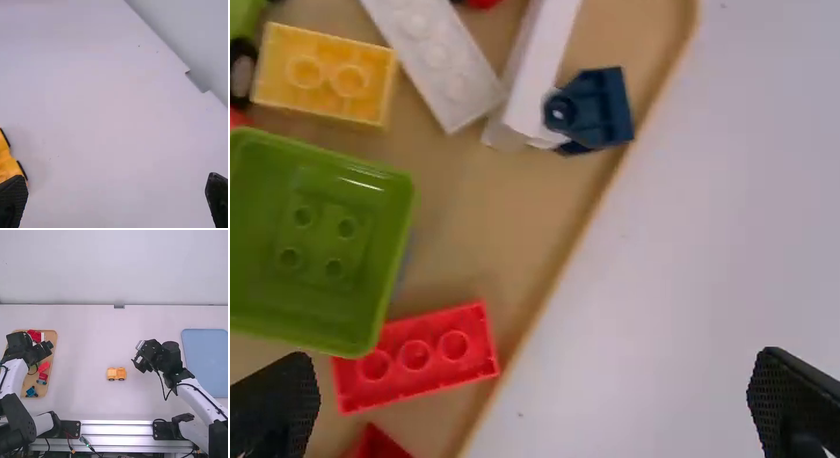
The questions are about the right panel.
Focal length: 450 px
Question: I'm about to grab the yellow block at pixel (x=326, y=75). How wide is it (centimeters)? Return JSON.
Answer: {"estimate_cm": 3.3}

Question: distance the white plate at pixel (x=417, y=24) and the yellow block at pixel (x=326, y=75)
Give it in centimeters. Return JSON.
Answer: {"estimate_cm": 4.4}

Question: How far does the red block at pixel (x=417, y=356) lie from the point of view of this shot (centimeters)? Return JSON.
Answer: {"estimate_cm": 18.5}

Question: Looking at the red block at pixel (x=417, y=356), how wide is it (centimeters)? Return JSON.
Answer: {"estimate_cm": 3.1}

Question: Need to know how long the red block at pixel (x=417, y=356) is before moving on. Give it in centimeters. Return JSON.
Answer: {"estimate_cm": 6.5}

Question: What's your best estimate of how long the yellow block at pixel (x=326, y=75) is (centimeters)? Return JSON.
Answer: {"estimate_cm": 5.0}

